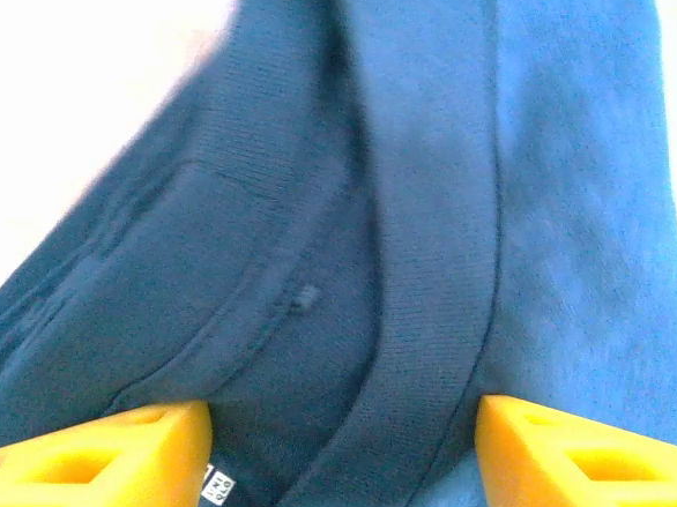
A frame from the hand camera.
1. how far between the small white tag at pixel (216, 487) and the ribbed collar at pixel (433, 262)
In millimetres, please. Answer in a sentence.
In the real scene, the small white tag at pixel (216, 487) and the ribbed collar at pixel (433, 262) are separated by 62 mm, point to point.
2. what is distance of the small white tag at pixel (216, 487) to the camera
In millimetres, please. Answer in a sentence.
Looking through the camera, the small white tag at pixel (216, 487) is about 90 mm away.
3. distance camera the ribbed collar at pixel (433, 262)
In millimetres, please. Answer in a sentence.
From the viewpoint of this photo, the ribbed collar at pixel (433, 262) is 84 mm away.
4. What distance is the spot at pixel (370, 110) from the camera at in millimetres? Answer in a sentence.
The camera sees the spot at pixel (370, 110) at a depth of 81 mm.
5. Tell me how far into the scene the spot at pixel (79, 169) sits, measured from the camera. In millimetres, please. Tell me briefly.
The spot at pixel (79, 169) sits 84 mm from the camera.
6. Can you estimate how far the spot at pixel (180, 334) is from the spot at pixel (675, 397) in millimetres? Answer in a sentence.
Measured point to point, the spot at pixel (675, 397) and the spot at pixel (180, 334) are 117 mm apart.
